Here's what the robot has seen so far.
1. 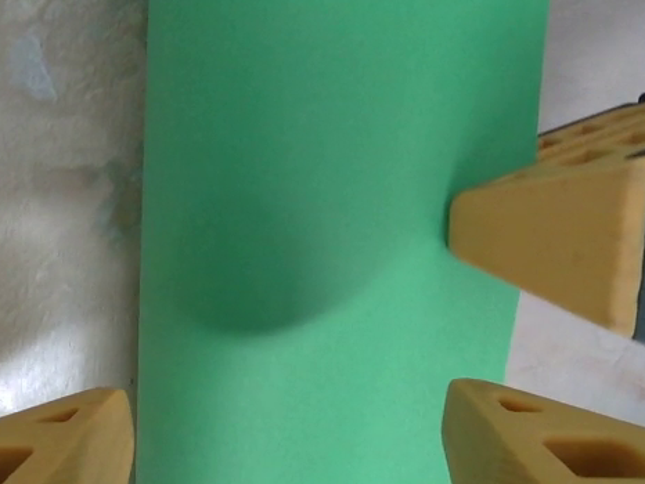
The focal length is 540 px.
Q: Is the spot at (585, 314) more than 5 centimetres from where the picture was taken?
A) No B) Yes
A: B
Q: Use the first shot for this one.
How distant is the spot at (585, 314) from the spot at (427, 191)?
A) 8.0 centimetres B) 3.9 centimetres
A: B
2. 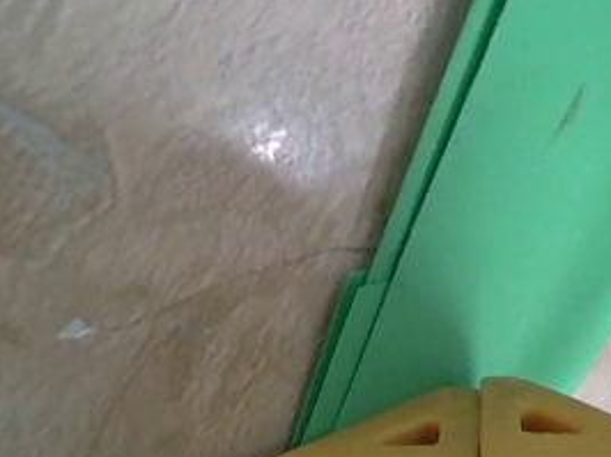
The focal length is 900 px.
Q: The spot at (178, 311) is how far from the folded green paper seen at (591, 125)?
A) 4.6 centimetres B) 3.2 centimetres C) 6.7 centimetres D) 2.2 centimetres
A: A
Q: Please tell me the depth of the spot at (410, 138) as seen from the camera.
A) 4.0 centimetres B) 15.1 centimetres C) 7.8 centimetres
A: C
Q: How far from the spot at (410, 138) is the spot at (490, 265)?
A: 1.9 centimetres.
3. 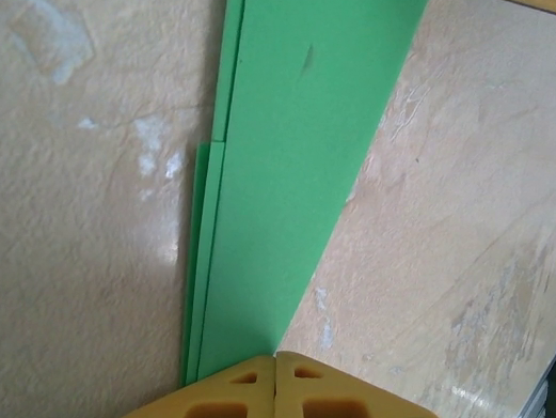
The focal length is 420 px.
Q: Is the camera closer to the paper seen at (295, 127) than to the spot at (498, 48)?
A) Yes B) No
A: A
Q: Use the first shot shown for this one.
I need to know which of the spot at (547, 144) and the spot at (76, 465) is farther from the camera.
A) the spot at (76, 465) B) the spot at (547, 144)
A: B
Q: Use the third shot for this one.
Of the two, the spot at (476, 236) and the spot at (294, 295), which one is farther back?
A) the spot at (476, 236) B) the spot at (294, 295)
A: A
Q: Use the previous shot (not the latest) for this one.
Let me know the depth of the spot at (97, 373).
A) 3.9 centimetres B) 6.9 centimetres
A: B
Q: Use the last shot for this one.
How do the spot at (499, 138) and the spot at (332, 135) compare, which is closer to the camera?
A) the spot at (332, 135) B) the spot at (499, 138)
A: A
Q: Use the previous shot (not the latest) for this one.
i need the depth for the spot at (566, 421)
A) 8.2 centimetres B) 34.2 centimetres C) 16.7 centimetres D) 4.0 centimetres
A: A
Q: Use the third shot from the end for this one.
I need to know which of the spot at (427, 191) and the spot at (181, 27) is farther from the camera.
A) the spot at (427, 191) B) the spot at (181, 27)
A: A
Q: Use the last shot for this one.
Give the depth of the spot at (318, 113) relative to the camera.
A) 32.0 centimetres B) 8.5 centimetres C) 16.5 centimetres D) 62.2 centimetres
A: B
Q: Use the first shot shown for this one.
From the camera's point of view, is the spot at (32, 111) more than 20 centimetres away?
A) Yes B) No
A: B
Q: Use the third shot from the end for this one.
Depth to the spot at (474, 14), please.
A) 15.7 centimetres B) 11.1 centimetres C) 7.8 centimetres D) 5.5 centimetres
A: B
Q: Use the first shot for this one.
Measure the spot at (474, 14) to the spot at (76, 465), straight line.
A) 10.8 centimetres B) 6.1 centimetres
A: A
